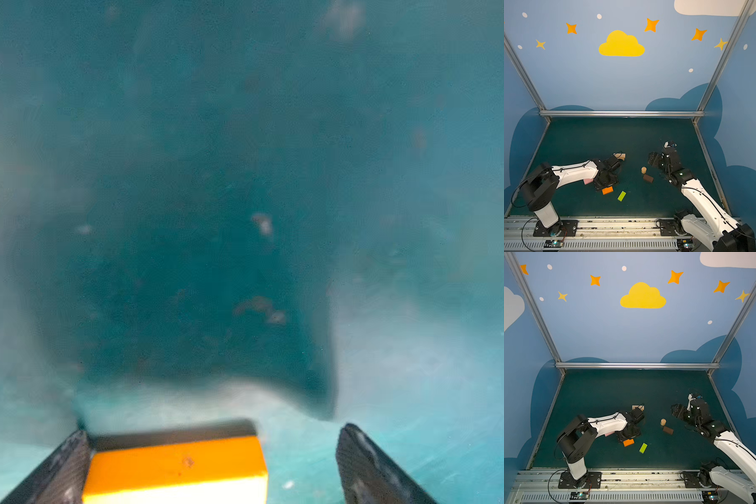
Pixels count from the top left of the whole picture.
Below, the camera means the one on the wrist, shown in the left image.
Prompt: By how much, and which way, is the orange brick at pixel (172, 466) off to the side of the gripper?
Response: left 12 millimeters

